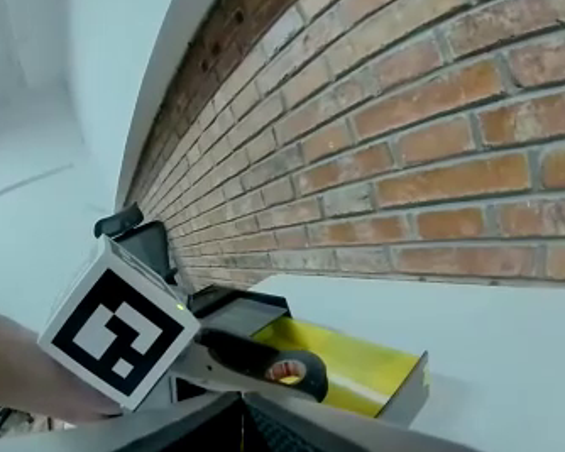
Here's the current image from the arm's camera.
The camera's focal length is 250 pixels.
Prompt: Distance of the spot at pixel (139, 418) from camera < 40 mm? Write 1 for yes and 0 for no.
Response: 0

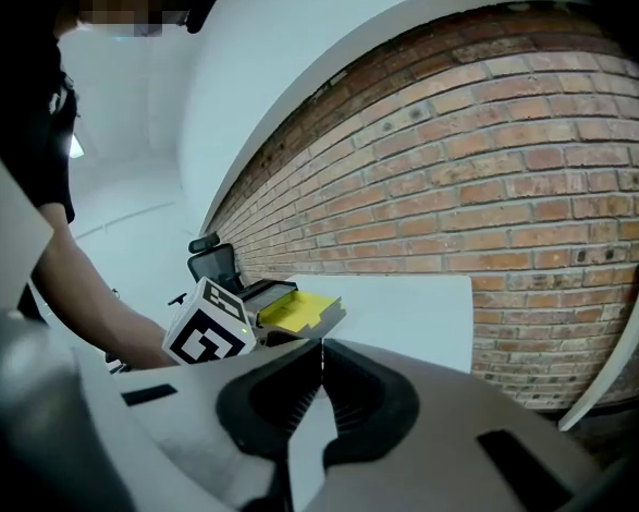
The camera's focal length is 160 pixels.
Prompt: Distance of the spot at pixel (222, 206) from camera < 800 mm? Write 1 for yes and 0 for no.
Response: 0

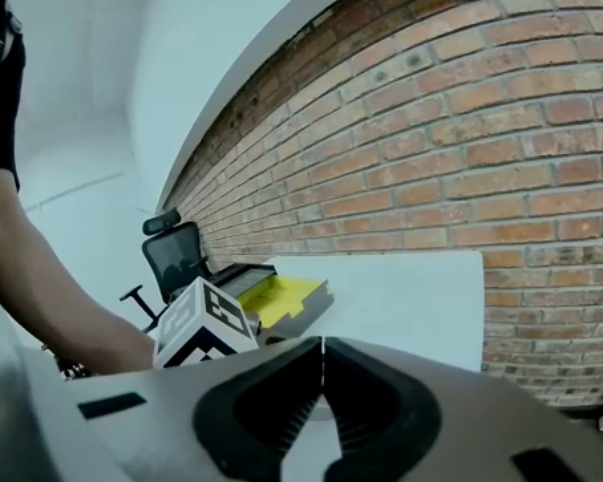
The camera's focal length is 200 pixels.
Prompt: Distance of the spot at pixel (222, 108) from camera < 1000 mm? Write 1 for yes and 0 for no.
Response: 1

